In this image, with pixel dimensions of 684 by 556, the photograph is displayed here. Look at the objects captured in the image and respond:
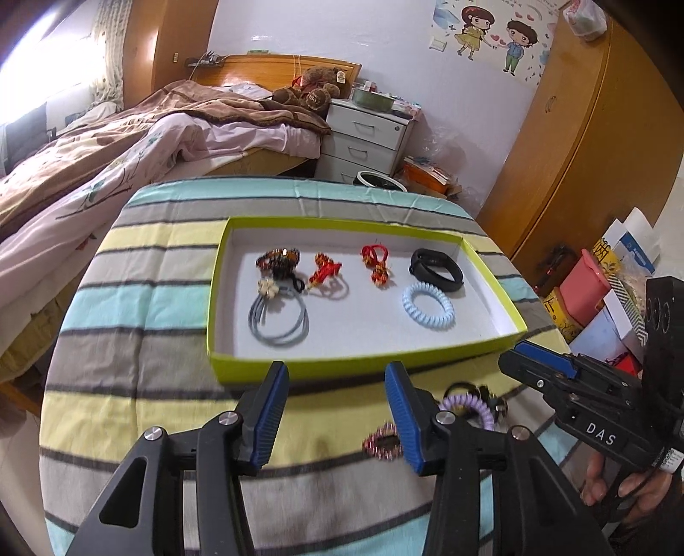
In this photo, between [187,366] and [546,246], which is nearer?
[187,366]

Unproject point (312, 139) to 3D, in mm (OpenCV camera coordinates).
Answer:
(-124, -749, 1065)

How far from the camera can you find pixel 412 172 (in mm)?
1317

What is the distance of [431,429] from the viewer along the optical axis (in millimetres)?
73

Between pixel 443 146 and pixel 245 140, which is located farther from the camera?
pixel 443 146

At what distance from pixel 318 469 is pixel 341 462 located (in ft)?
0.05

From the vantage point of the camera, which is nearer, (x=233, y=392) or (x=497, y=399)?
(x=233, y=392)

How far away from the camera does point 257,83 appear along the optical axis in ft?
4.36

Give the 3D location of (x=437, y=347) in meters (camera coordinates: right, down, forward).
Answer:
(0.068, 0.034, 0.171)

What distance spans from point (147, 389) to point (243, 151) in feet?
2.88

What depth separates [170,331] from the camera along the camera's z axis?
0.16m

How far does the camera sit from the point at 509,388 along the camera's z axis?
0.20 meters

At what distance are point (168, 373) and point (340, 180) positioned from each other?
52.44 inches

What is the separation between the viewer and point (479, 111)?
1100 mm

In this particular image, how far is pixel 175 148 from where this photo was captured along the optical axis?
0.51m

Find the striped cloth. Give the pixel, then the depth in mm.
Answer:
(128, 308), 161 mm

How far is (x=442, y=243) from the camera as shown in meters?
0.30

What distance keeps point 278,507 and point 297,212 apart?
0.980 ft
